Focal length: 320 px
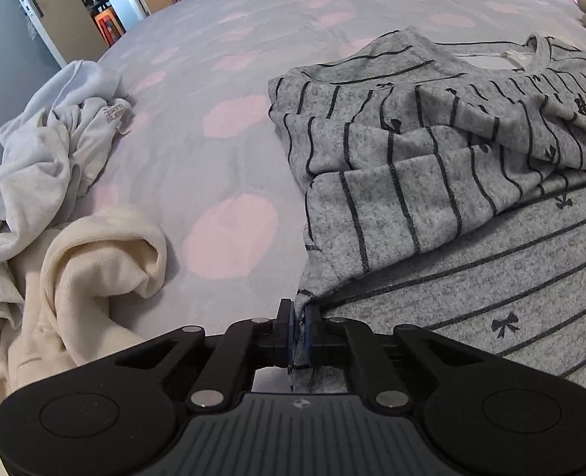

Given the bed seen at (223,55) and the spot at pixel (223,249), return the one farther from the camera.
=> The bed seen at (223,55).
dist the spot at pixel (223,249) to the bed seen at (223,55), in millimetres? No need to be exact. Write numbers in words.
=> Three hundred sixty-two millimetres.
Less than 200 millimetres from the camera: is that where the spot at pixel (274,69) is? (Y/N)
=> N.
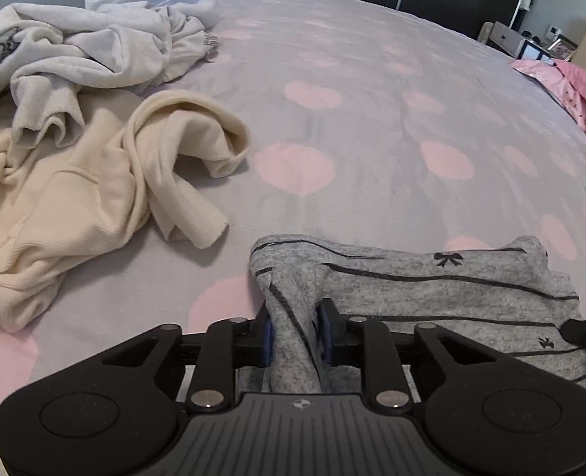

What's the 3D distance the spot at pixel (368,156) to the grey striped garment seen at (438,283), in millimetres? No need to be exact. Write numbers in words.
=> One hundred seventy-one millimetres.
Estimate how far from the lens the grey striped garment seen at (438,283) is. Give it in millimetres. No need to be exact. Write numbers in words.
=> One hundred seventy-three millimetres.
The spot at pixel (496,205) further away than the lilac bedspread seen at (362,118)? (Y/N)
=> N.
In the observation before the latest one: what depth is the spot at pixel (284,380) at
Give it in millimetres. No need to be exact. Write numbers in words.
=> One hundred fifty millimetres.
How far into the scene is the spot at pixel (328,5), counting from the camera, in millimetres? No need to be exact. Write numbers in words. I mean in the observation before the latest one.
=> Four hundred sixty-four millimetres.
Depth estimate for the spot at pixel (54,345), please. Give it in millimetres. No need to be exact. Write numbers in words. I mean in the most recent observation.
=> One hundred fifty millimetres.
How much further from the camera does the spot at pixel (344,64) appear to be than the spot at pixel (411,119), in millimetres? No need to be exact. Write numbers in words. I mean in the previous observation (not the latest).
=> Seventy-seven millimetres.
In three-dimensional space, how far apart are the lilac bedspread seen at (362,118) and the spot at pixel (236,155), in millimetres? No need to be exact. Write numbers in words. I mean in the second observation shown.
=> One hundred eighty-two millimetres.
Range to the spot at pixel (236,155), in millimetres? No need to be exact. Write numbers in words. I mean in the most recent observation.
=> Two hundred forty-nine millimetres.
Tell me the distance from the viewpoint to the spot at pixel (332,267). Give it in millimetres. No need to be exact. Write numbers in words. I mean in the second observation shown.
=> One hundred seventy-five millimetres.
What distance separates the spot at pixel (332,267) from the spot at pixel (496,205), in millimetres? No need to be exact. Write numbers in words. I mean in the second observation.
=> Two hundred forty-one millimetres.
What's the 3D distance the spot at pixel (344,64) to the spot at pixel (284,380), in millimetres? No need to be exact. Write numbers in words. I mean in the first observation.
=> Two hundred seventy-nine millimetres.
